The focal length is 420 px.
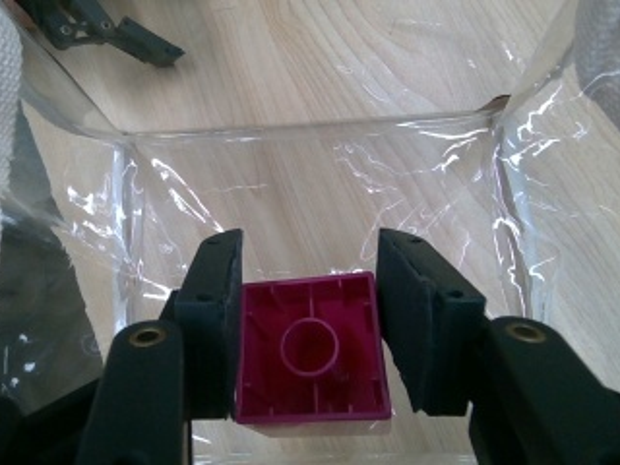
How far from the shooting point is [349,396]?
0.303 feet

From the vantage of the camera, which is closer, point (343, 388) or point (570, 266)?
point (343, 388)

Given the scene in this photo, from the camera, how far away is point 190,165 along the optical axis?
26.1 centimetres

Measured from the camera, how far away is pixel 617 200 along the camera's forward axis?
0.259 meters

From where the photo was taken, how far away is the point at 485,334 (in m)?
0.073

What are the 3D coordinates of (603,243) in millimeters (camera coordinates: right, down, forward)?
(167, 6, 255)

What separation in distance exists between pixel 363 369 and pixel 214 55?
245 millimetres

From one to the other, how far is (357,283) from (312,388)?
26mm

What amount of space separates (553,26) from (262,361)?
0.954ft

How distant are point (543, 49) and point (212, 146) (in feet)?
0.711

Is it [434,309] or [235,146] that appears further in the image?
[235,146]

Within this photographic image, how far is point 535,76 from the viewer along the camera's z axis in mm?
272

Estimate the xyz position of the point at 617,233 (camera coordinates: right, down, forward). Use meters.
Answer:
(0.175, 0.001, 0.256)

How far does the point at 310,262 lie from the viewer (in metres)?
0.251

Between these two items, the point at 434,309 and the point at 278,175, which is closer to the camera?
the point at 434,309

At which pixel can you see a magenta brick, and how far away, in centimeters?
(310,349), 9.7 centimeters

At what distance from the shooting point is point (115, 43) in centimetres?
24.9

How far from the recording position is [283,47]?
0.276 metres
